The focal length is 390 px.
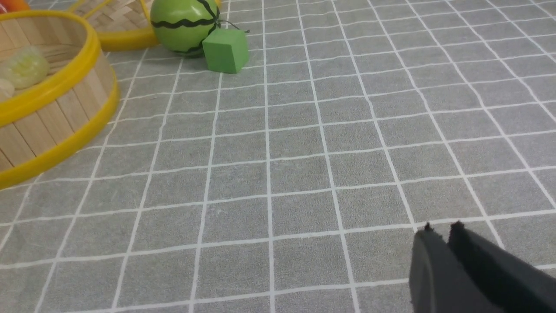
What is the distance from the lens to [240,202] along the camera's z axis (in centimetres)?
29.2

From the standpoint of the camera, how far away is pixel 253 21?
1.713 feet

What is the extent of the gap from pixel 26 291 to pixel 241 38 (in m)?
0.301

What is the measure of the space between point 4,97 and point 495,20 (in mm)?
530

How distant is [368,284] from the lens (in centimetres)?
23.5

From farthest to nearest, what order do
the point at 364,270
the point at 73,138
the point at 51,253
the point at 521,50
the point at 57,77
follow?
the point at 521,50 > the point at 73,138 > the point at 57,77 > the point at 51,253 > the point at 364,270

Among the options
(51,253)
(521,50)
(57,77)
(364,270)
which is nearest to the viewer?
(364,270)

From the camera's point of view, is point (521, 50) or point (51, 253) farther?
point (521, 50)

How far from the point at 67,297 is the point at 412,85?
1.090ft

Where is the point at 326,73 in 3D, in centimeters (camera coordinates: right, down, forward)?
(4.2, -9.4, 41.2)

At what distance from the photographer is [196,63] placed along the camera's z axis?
454mm

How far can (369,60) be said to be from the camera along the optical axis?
425mm

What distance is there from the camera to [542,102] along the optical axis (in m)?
0.347

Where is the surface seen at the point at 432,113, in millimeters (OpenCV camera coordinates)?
(129, -44, 348)

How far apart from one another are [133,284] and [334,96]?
0.240 m

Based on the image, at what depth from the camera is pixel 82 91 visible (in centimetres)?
34.8

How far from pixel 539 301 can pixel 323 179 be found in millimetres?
224

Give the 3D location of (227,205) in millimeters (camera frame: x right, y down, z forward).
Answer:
(-43, 31, 290)

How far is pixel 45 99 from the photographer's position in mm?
317

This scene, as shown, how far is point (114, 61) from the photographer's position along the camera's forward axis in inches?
18.71

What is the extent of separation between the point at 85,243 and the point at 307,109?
213 millimetres

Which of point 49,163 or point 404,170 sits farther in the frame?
point 49,163

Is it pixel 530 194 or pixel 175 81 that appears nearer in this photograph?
pixel 530 194
